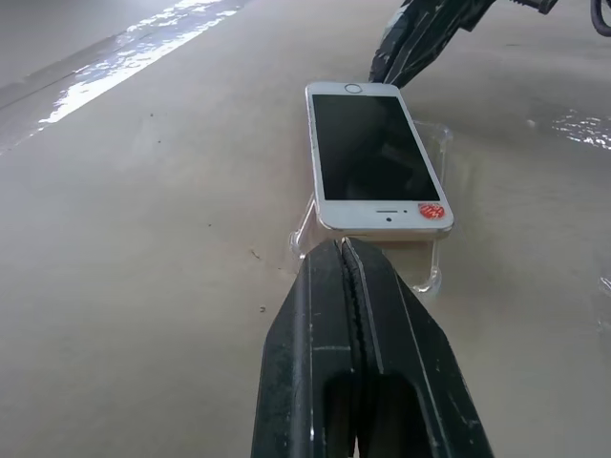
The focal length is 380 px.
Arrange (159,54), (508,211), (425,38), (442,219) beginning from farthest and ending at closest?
(159,54) > (425,38) > (508,211) > (442,219)

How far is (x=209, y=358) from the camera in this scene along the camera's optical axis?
0.401 ft

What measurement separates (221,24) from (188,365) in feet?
0.944

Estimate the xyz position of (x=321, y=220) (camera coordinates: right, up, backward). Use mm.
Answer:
(6, 4, -148)

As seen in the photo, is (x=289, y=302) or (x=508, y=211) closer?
(x=289, y=302)

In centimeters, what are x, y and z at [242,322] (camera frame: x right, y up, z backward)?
(-2.2, -3.2, -13.2)

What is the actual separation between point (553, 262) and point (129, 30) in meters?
0.328

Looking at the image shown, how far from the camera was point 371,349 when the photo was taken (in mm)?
60

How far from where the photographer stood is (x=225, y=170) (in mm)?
187

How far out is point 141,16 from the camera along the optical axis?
1.018ft

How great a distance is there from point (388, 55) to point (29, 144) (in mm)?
204

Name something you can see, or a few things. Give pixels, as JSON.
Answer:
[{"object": "clear plastic phone case", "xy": [435, 272]}]

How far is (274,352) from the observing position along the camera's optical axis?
0.064 meters

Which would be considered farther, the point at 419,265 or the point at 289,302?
the point at 419,265

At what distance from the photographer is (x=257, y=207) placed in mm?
171

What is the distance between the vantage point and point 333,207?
0.501ft

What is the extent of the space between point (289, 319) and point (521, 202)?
0.159 m

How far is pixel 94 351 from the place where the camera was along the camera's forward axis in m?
0.122
